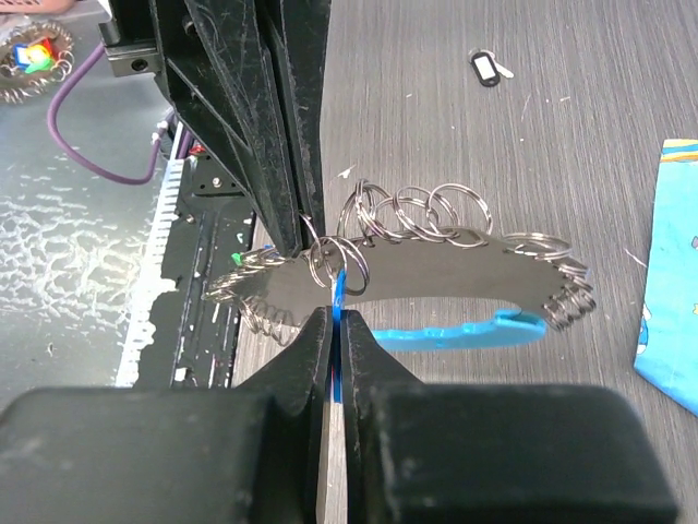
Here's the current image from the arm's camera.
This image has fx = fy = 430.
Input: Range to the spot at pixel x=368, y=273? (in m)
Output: 0.151 meters.
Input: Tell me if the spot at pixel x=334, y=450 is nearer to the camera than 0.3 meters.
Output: No.
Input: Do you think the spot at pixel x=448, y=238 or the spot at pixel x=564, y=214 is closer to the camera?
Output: The spot at pixel x=448, y=238.
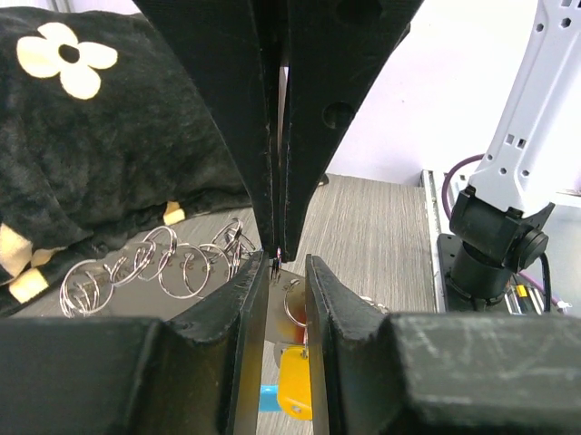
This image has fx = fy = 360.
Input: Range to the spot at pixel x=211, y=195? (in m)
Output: 0.565 meters.
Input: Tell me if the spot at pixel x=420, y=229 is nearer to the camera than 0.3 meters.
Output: No.
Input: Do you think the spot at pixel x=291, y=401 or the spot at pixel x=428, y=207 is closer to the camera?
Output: The spot at pixel x=291, y=401.
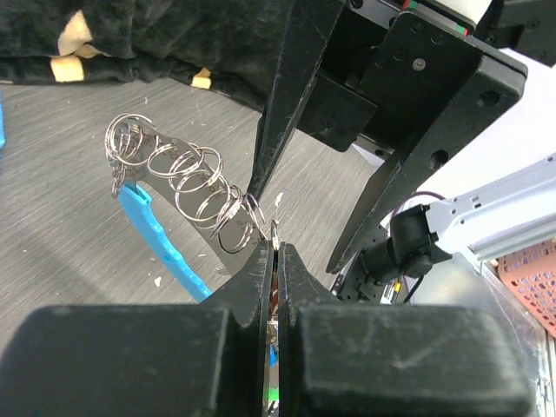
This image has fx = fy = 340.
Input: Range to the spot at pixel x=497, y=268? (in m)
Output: 0.825 meters.
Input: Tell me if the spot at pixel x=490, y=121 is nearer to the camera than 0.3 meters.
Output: Yes.
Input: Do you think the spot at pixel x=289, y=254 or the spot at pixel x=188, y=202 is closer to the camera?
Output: The spot at pixel x=289, y=254.
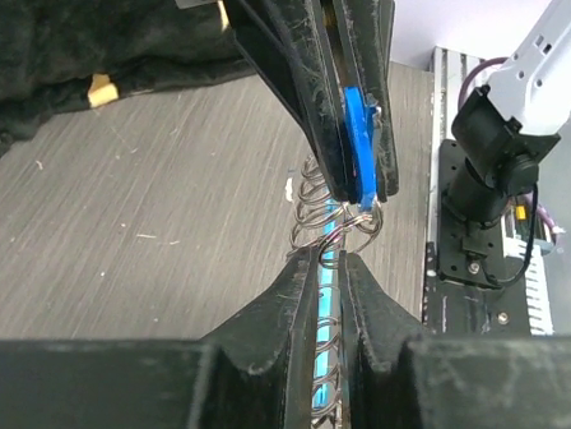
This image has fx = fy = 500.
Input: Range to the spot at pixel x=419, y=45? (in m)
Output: 0.751 meters.
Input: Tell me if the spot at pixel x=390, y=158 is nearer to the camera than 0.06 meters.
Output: No.
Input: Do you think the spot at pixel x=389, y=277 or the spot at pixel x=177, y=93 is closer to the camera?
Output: The spot at pixel x=389, y=277.
